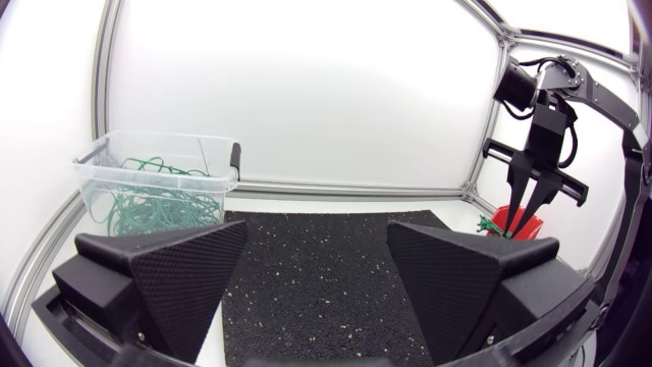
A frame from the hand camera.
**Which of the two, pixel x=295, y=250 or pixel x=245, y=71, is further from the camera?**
pixel x=245, y=71

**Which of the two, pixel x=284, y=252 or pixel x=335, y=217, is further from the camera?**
pixel x=335, y=217

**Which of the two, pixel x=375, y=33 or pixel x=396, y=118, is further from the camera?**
pixel x=396, y=118

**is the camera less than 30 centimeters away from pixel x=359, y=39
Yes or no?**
No.

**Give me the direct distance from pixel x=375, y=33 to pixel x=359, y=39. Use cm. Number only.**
5.4

